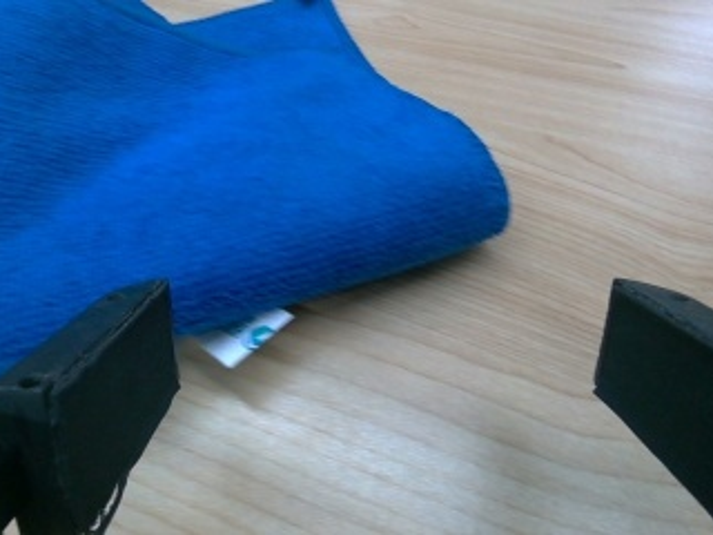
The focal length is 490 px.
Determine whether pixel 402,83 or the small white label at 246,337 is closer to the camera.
The small white label at 246,337 is closer to the camera.

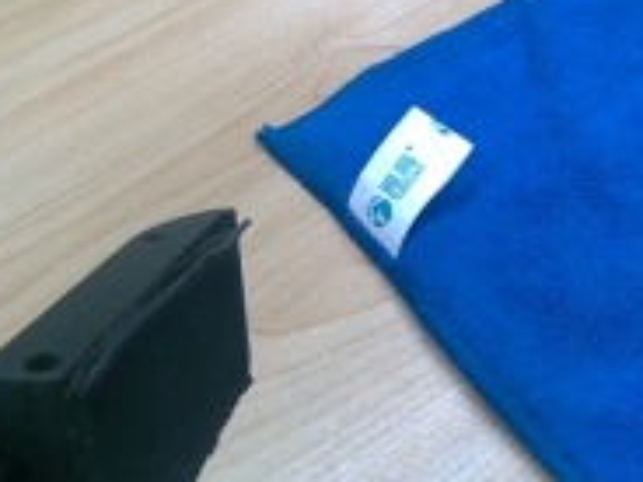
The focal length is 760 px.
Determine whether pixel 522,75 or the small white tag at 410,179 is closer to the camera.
The small white tag at 410,179 is closer to the camera.

